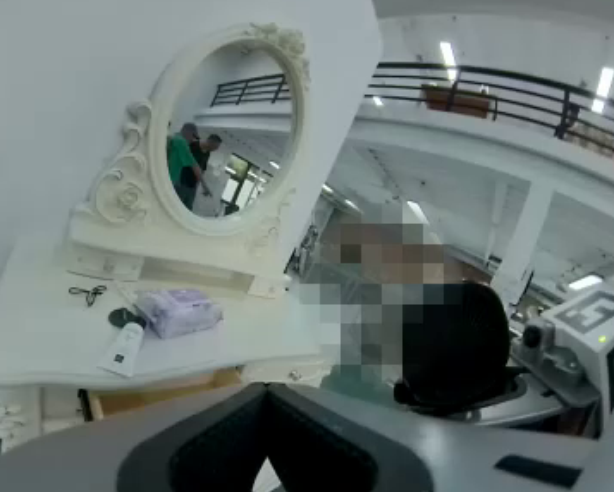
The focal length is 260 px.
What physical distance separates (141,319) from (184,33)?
70.8 centimetres

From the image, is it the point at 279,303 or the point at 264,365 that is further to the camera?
the point at 279,303

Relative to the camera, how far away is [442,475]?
4.6 cm

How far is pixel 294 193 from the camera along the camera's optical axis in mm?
1003

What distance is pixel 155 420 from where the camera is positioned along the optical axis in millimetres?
64

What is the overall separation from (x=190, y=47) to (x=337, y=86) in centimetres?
61.3

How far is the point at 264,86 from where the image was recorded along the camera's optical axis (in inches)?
183.84

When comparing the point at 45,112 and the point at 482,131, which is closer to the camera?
the point at 45,112

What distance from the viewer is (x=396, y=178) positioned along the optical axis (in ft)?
15.77

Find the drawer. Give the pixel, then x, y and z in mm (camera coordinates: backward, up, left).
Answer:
[162, 391], at (-437, -304, 291)

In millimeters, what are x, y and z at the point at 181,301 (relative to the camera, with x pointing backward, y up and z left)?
(-447, -107, 236)

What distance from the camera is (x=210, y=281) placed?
2.505 feet

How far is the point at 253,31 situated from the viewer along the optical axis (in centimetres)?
60.9

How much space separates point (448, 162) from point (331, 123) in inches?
104.78

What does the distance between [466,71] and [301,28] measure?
9.490 feet

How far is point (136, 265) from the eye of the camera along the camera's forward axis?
1.738ft

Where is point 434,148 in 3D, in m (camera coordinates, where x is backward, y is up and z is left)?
(-2.923, 1.137, -1.516)

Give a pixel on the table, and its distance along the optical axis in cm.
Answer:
(47, 320), 27.1 cm

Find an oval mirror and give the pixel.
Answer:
(229, 143)

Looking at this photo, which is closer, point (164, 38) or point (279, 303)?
point (164, 38)
